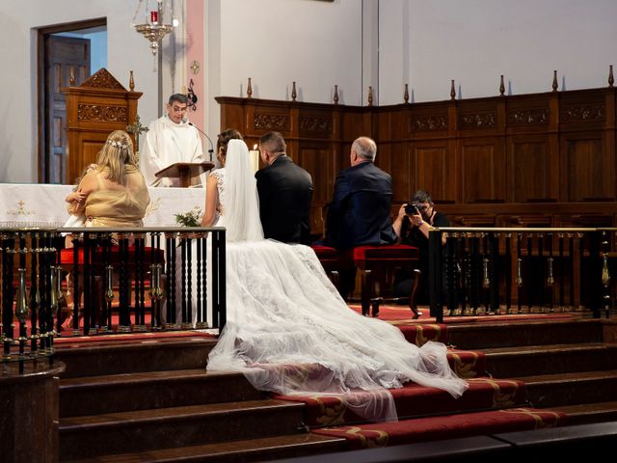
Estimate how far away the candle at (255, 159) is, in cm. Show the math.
Edges: (254, 144), (256, 171)
True size ≈ 25.3 cm
Apparent size = √((256 - 254)² + (171 - 144)²) = 27 px
Focal length ≈ 1110 px
Distance = focal length × true size / apparent size = 1110 × 25.3 / 27 = 1040.1 cm
